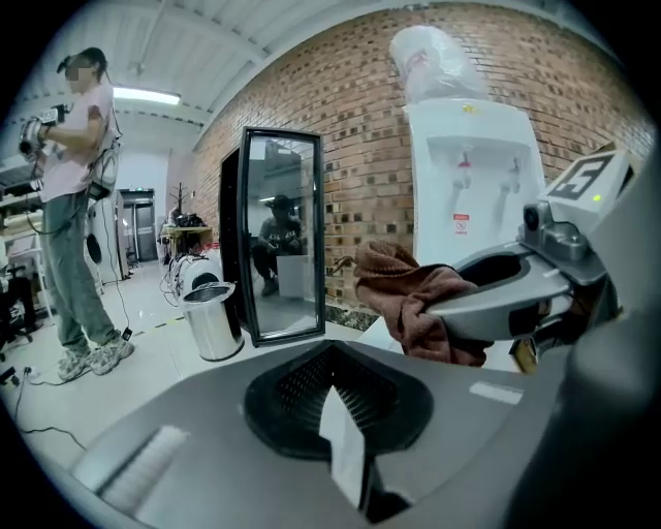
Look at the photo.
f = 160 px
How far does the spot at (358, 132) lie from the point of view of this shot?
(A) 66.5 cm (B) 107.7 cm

(A)

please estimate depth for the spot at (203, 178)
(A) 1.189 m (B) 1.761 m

(B)

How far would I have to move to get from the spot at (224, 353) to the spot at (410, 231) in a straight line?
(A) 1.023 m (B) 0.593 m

(A)

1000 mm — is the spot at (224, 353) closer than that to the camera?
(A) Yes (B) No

(A)

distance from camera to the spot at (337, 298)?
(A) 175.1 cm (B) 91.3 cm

(B)

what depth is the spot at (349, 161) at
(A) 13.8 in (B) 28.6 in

(B)

